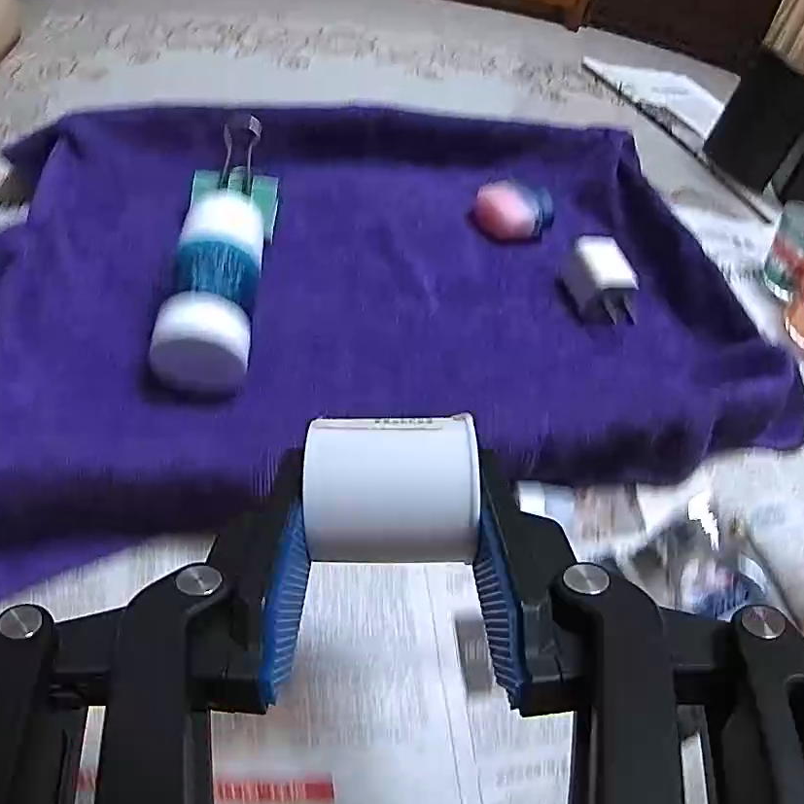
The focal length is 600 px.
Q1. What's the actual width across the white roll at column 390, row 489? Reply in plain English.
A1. 1.2 inches

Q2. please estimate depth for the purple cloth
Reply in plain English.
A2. Roughly 10.0 inches from the viewpoint.

